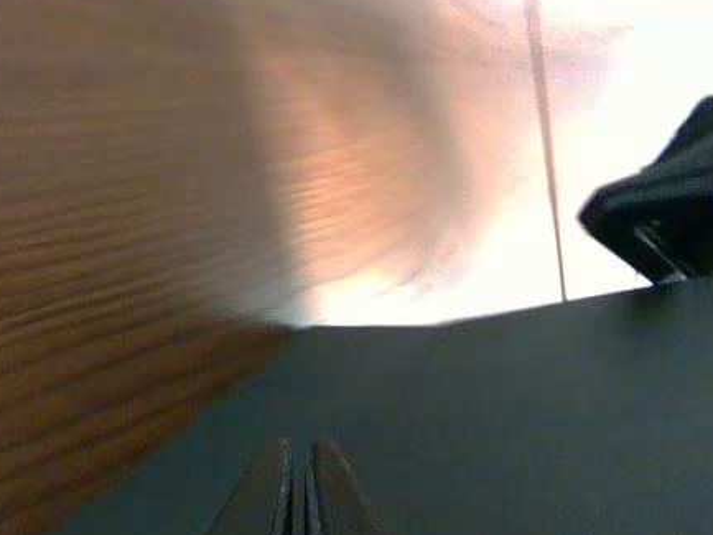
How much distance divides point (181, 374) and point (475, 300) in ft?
1.310

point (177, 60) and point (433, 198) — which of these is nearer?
point (177, 60)

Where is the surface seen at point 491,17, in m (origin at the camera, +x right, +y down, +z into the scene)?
(0.163, -0.308, 0.682)

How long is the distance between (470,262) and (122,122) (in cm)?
41.9

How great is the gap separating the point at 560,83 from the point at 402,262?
66.5 centimetres

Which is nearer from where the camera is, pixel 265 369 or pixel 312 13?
pixel 265 369

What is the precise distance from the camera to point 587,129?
1.072 metres

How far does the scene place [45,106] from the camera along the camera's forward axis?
0.190 m

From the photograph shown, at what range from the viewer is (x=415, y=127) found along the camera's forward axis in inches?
18.75

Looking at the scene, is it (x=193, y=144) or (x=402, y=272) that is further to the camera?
(x=402, y=272)

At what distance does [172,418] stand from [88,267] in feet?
0.260

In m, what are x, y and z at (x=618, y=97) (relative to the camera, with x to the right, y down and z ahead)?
(0.510, -0.333, 1.115)

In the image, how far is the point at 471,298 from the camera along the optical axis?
22.57 inches

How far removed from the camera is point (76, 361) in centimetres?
19.5

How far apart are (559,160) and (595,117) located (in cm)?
24.5

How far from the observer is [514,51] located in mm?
763

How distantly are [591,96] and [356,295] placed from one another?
0.888m

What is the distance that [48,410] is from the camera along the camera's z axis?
185 mm

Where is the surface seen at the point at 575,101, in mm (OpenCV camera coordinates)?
(388, -298, 1009)

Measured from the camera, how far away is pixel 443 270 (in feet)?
1.680

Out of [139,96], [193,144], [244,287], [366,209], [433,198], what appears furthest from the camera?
[433,198]

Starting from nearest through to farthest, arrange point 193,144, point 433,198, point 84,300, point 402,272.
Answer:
point 84,300 < point 193,144 < point 402,272 < point 433,198

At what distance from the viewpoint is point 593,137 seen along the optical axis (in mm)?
1116
